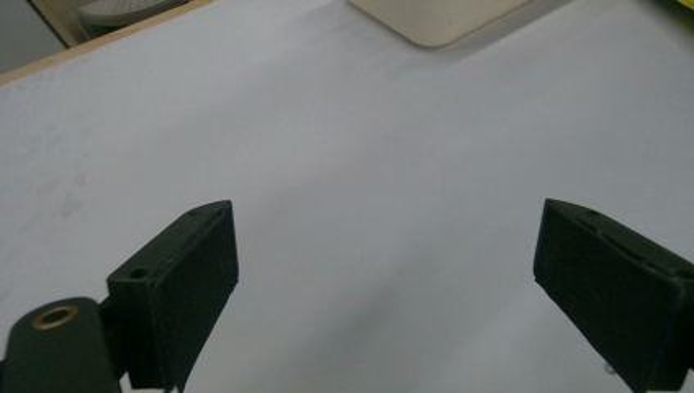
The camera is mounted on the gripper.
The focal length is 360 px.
closest to cam between the point at 401,233 and the point at 40,372? Format: JSON
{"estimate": "point at 40,372"}
Give me the depth of the point at 179,49. [metres] Format: JSON
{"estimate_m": 0.301}
Need to know the nearer one: the point at 244,338 or the point at 572,107. Format: JSON
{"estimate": "point at 244,338"}
Between the point at 581,195 and the point at 572,107, how far is it? [metres] Format: JSON
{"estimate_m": 0.068}
Work out how far the point at 581,195 is from the camera's viewpoint. [metres] Format: JSON
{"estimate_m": 0.178}
what depth is the point at 99,138 at
[metres] Format: JSON
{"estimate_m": 0.244}
